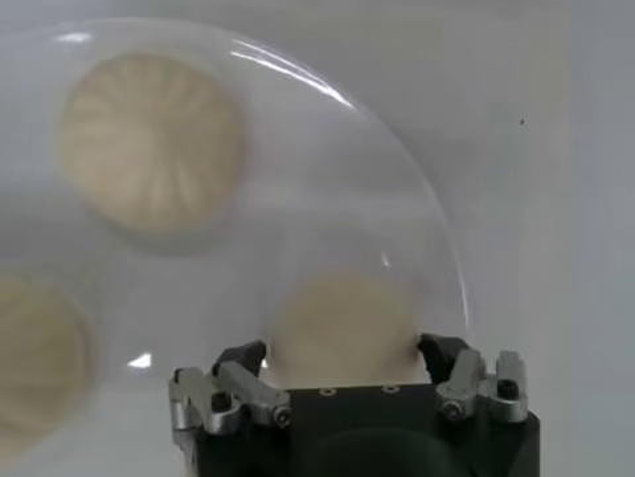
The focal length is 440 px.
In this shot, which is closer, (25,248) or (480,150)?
(25,248)

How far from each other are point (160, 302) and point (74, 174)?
7.3 cm

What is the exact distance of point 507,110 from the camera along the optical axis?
0.956ft

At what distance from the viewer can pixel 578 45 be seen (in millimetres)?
314

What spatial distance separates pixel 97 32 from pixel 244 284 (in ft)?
0.469

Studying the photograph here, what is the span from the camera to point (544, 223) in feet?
0.968

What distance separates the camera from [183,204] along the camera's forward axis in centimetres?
21.1

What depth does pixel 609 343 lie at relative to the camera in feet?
1.001

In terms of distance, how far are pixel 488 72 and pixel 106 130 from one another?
236 millimetres

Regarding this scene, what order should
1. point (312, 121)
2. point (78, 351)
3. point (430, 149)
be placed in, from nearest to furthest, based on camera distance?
point (78, 351), point (312, 121), point (430, 149)

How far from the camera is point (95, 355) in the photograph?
0.209 meters

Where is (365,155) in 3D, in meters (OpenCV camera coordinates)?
(0.027, -0.047, 0.248)

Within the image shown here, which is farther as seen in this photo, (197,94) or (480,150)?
(480,150)

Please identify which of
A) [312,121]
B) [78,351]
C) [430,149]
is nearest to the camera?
[78,351]

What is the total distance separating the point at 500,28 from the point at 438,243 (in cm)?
15.6

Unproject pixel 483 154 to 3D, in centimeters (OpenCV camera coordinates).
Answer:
(10.8, -5.5, 28.4)

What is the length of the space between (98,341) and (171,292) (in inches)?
1.60

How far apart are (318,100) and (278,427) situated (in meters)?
0.171

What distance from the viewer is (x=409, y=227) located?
259mm

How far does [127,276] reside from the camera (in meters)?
0.216

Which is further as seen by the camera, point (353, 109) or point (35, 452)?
point (353, 109)

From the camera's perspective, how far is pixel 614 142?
318mm

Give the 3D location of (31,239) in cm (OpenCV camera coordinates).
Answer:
(-13.5, 0.0, 20.5)
